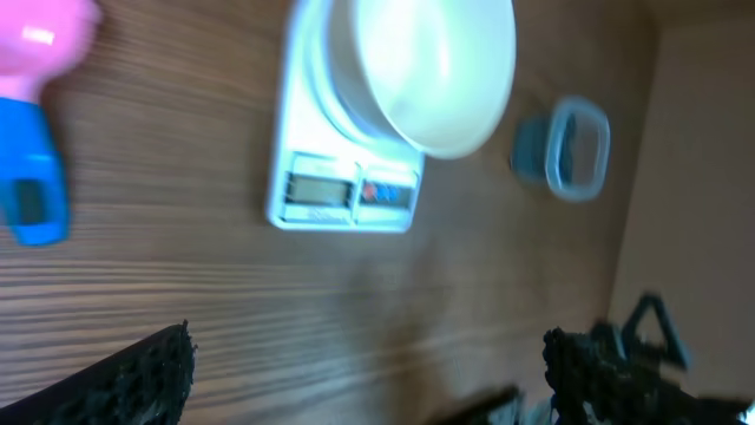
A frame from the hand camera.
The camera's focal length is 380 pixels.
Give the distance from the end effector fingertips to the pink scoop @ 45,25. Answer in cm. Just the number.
22.5
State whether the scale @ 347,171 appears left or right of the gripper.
left
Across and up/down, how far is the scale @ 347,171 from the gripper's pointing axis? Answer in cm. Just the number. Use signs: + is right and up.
(-2.7, -3.9)
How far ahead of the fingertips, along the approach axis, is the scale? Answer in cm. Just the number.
23.7
